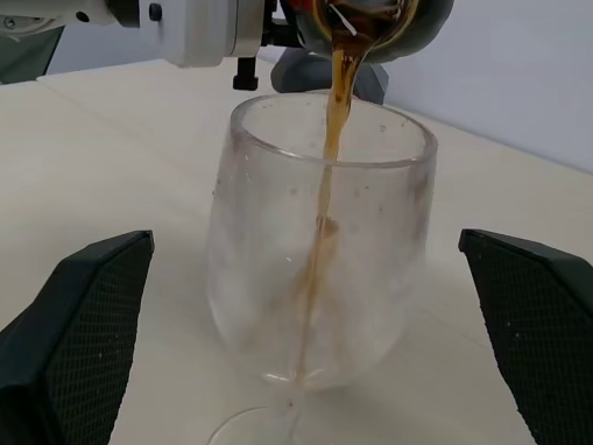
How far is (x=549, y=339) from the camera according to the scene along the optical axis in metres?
0.078

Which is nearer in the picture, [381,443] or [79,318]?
[79,318]

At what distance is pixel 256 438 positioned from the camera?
0.761 ft

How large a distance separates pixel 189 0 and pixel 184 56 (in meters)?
0.018

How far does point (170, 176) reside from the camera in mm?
439

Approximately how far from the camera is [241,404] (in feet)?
0.798

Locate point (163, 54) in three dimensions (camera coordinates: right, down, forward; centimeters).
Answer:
(-4.6, -5.9, 15.4)

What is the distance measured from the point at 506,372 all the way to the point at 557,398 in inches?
0.56

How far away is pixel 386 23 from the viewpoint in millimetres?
126

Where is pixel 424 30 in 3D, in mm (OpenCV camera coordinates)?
(35, -53, 128)

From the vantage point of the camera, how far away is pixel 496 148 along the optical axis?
0.605 meters

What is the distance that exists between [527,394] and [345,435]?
0.175 metres

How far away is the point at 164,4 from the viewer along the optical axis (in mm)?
143

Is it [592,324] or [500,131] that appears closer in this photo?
[592,324]

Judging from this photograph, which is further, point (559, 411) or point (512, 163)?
point (512, 163)

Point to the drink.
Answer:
[333,132]

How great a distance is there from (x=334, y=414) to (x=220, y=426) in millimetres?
60

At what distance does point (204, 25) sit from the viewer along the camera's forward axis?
0.142 m
